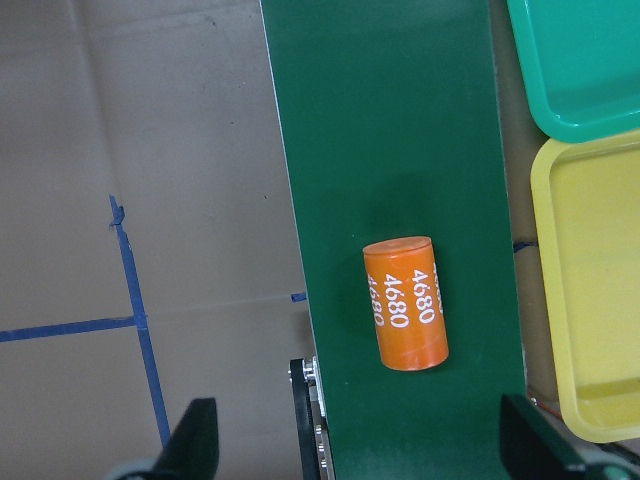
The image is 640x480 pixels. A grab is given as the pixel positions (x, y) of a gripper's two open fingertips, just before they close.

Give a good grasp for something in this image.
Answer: [[355, 308], [452, 292]]

